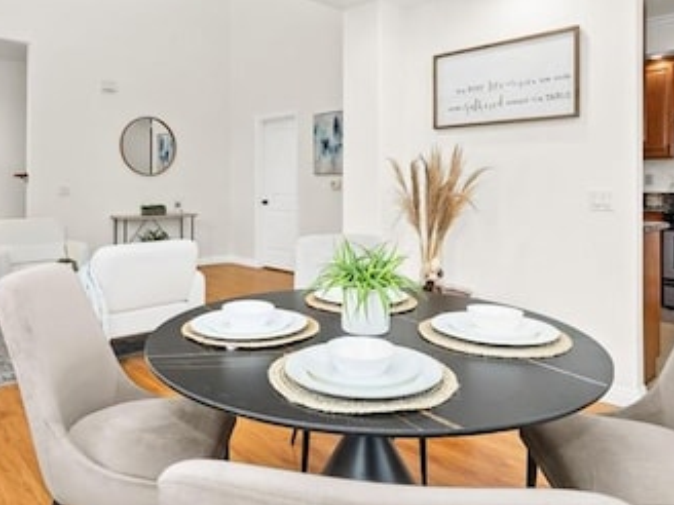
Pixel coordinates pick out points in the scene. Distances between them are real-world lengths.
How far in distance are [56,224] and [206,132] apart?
2.60 m

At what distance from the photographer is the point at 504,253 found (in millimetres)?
3520

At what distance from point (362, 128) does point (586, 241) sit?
1.64m

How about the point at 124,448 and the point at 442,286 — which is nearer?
the point at 124,448

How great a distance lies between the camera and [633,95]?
9.39 ft

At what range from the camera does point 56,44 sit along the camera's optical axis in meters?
5.76

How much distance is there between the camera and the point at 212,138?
293 inches

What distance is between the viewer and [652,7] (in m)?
4.63

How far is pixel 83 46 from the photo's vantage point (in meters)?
5.98

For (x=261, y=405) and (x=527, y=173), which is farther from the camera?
(x=527, y=173)

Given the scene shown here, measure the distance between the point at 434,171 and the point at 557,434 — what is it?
7.54 ft

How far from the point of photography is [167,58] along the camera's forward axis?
6809 millimetres

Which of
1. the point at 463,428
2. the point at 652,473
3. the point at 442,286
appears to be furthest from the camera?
the point at 442,286

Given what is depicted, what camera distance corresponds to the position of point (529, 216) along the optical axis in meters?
3.38

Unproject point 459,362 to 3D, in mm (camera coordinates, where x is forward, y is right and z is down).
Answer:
(1392, 288, 255)

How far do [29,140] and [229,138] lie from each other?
2.67 meters

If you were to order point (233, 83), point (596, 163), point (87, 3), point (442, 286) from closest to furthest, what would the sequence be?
1. point (596, 163)
2. point (442, 286)
3. point (87, 3)
4. point (233, 83)

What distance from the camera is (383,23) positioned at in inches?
147

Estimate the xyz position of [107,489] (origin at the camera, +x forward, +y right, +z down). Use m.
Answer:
(1.31, -0.53, 0.54)

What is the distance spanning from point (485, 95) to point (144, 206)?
15.6ft

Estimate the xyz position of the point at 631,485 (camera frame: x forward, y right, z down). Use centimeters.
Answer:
(135, 65, 51)

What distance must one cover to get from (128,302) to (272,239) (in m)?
4.13

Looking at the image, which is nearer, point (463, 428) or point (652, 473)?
point (463, 428)
